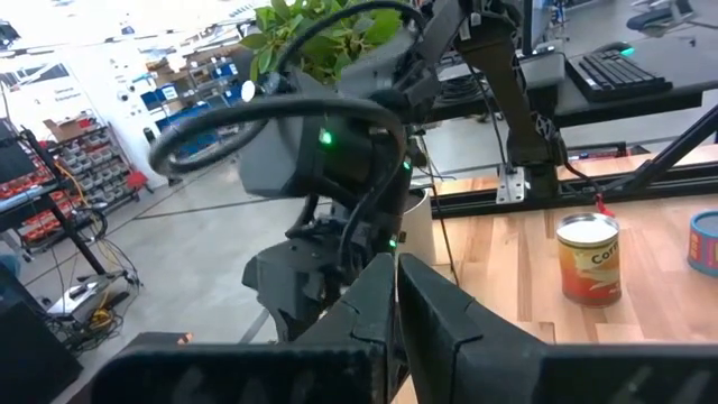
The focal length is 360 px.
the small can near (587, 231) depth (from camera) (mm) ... 439
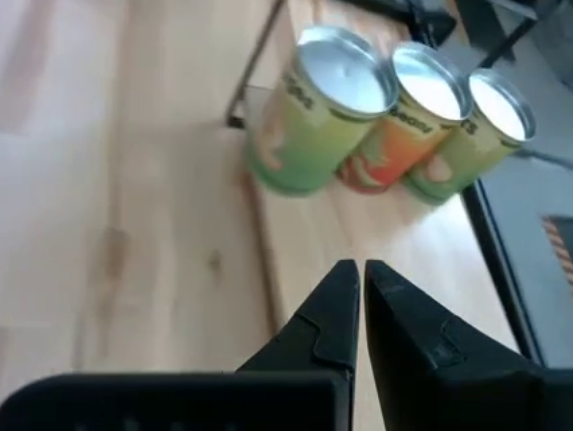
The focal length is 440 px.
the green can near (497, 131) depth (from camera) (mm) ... 308
